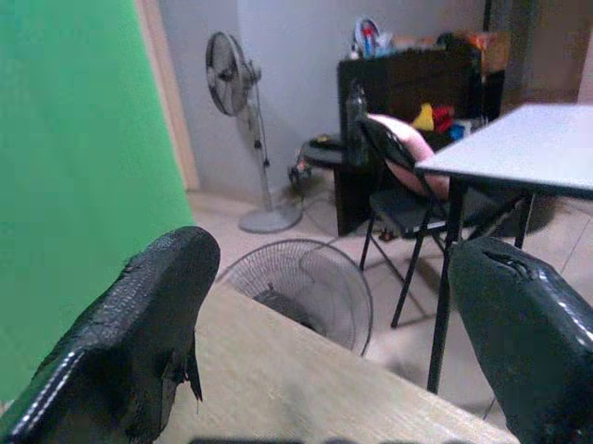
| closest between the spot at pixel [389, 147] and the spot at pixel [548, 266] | The spot at pixel [548, 266] |
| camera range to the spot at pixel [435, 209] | 94 centimetres |
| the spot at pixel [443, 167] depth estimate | 70 centimetres |
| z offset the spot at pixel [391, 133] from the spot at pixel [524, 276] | 87 centimetres |
